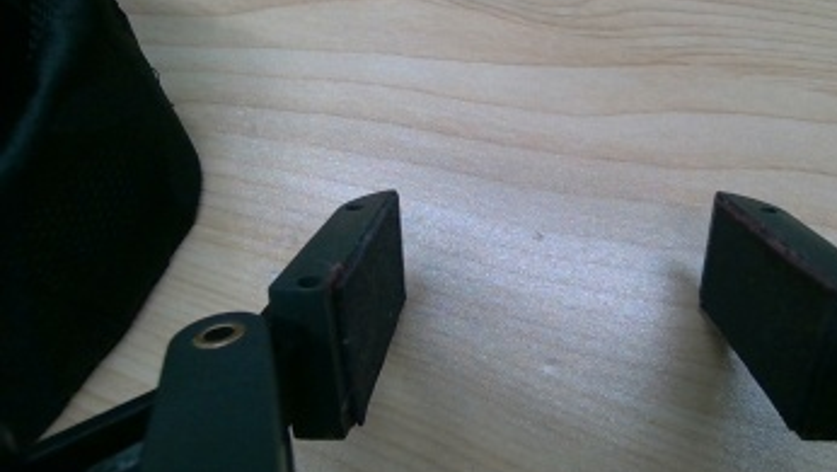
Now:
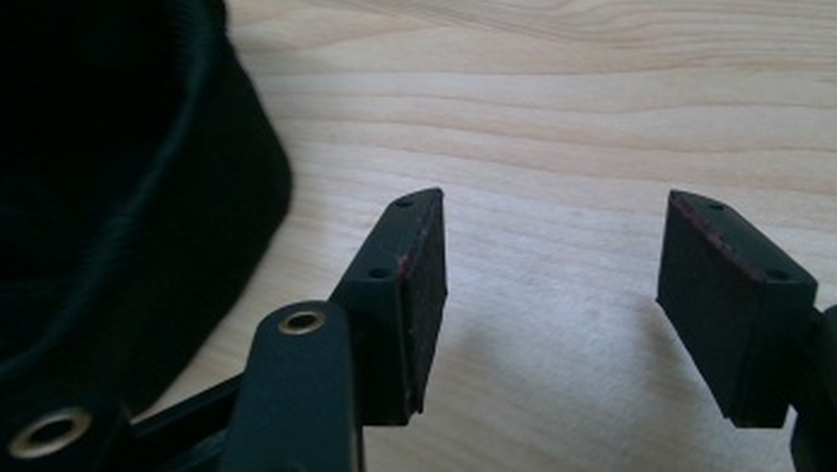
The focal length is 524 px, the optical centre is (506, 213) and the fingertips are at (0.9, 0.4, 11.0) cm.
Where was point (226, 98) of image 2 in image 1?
[104, 82]
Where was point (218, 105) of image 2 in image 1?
[89, 95]
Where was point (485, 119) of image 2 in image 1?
[437, 115]
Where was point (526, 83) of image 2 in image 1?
[486, 73]
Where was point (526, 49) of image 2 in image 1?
[487, 32]
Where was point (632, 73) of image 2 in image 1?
[607, 69]
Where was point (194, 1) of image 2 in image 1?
out of view
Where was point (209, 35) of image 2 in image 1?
[75, 1]
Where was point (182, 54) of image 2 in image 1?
[36, 25]
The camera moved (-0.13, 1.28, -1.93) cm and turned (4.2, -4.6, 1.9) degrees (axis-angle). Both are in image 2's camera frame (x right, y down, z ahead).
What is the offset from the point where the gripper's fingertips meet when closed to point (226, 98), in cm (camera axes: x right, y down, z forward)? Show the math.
Match in image 1: (104, 82)
Lens distortion: small
With the camera's turn undone = (104, 82) rotated by (-4.2, 4.6, -1.9) degrees = (169, 140)
Parallax in x = 169 - 226 = -57 px
Pixels from centre = 169 - 506 = -337 px
Depth = (focal length × move right - pixels from centre × move ahead) / parallax = (524 × (-0.13) - (-337) × (-1.93)) / (-57) = (-68.12 - 650.41) / (-57) = -718.53 / (-57) = 12.6 cm
Right of the camera = (x - centre x) × depth / focal length = (226 - 506) × 12.6 / 524 = -6.7 cm
Down from the camera = (y - centre y) × depth / focal length = (98 - 213) × 12.6 / 524 = -2.8 cm
Offset = (right, down, depth) - fingertips = (-6.7, -2.8, 12.6) - (0.9, 0.4, 11.0) = (-7.6, -3.2, 1.6) cm
Would closing now pinch that exact spot? no
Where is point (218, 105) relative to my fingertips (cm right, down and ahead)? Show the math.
Match in image 1: (89, 95)
Lens distortion: small
With the camera's turn undone = (89, 95) rotated by (-4.2, 4.6, -1.9) degrees = (155, 152)
Parallax in x = 155 - 218 = -63 px
Pixels from centre = 155 - 506 = -351 px
Depth = (focal length × move right - pixels from centre × move ahead) / parallax = (524 × (-0.13) - (-351) × (-1.93)) / (-63) = (-68.12 - 677.43) / (-63) = -745.55 / (-63) = 11.8 cm
Right of the camera = (x - centre x) × depth / focal length = (218 - 506) × 11.8 / 524 = -6.5 cm
Down from the camera = (y - centre y) × depth / focal length = (105 - 213) × 11.8 / 524 = -2.4 cm
Offset = (right, down, depth) - fingertips = (-6.5, -2.4, 11.8) - (0.9, 0.4, 11.0) = (-7.4, -2.8, 0.8) cm
Would closing now pinch that exact spot? no
